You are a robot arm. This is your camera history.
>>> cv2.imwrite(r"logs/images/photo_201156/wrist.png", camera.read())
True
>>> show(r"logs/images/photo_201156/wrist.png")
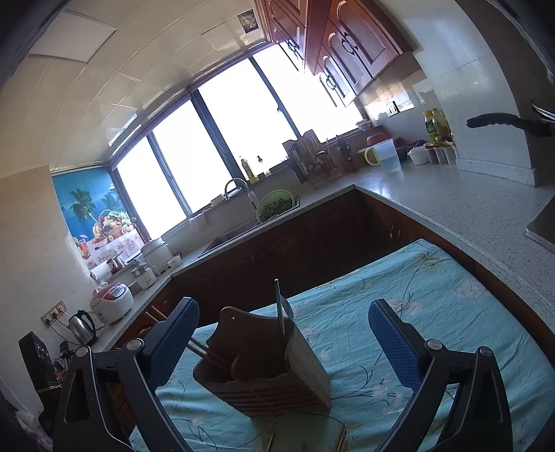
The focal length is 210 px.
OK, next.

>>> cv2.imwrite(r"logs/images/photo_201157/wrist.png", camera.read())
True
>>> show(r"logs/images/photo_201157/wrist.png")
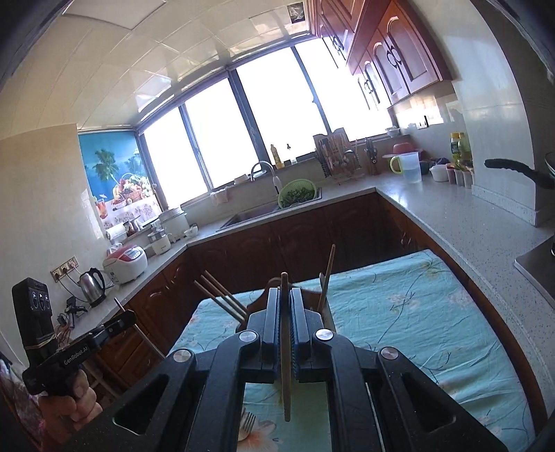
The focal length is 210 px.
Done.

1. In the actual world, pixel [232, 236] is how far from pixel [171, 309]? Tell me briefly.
It comes to 62.8 cm.
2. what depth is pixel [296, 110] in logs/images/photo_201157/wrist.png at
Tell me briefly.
Approximately 156.6 cm.
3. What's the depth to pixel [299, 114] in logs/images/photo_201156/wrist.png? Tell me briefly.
Depth: 153.3 cm.
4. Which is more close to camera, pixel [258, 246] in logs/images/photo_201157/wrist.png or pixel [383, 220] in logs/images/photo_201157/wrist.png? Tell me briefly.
Pretty sure it's pixel [383, 220] in logs/images/photo_201157/wrist.png.
